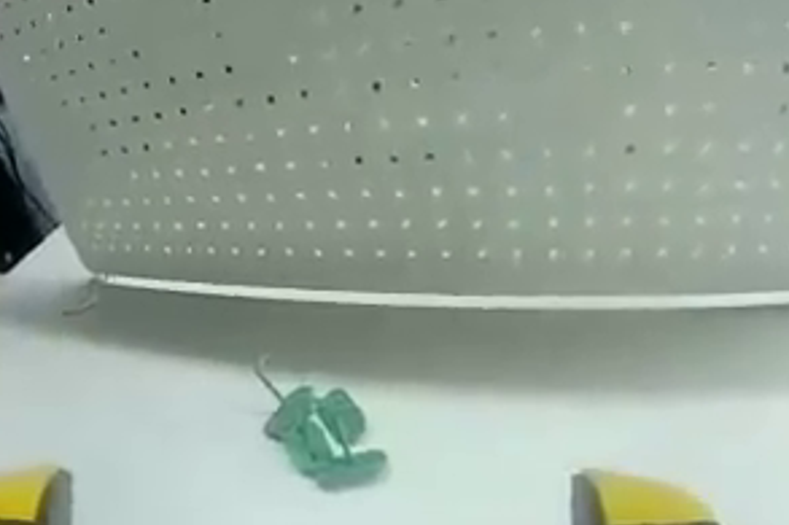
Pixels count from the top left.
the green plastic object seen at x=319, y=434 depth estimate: 0.35 meters.
